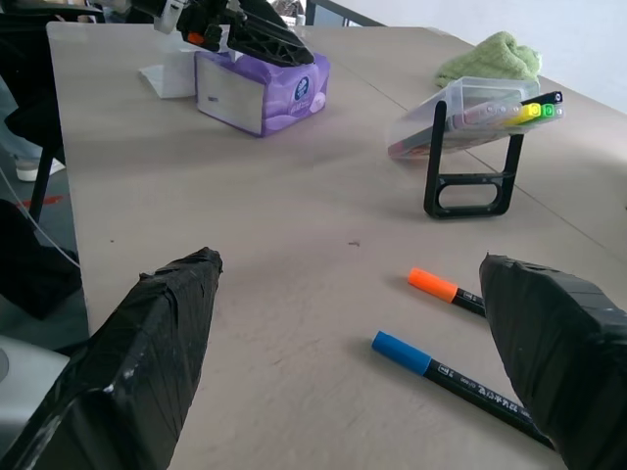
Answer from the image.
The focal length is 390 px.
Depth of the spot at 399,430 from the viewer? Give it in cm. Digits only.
18.8
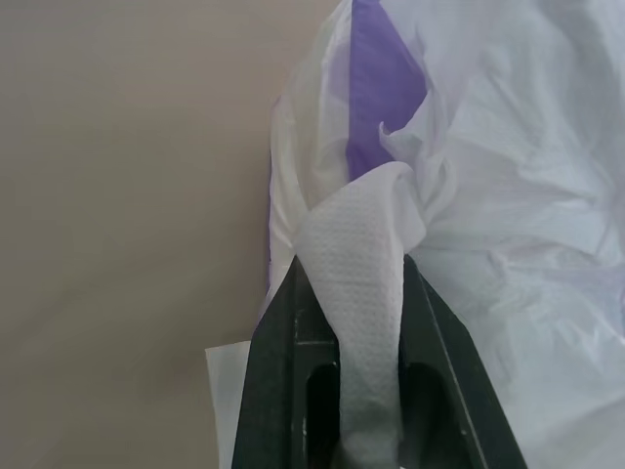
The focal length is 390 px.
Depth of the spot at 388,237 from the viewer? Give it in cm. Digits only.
6.4
